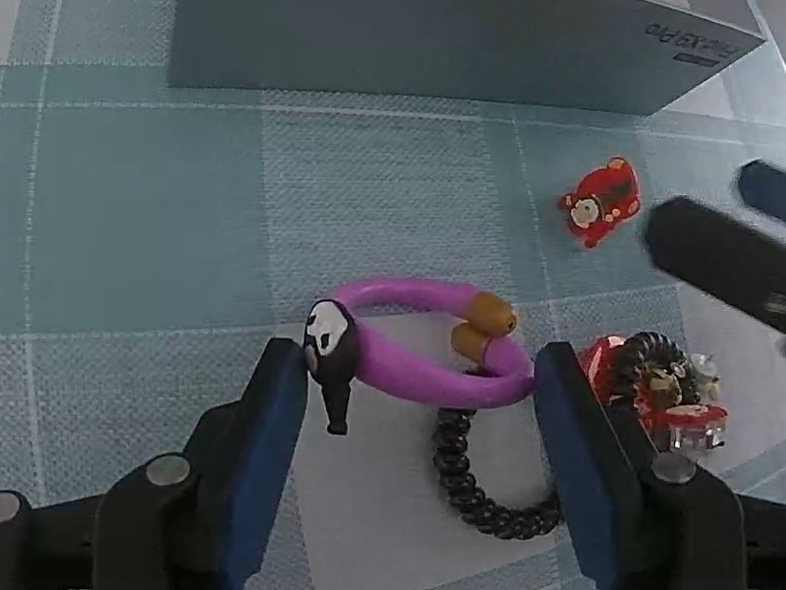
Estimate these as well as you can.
**Which side of the frame, left or right, would you cut away to lose the black-and-white ghost-face charm @ (330, 345) while keeping the small red charm @ (606, 194)?**
Left.

**If this photo were rotated 180 degrees, would the blue checked cloth @ (32, 254) end up left of centre?**
No.

**Camera's view: is rightward or leftward the way to push the black-and-white ghost-face charm @ (330, 345) so it ends up touching the small red charm @ (606, 194)?**
Rightward.

**Suppose the image is mirrored so that its top and bottom trade places. Is the blue checked cloth @ (32, 254) then on the left or right side?**
Left.

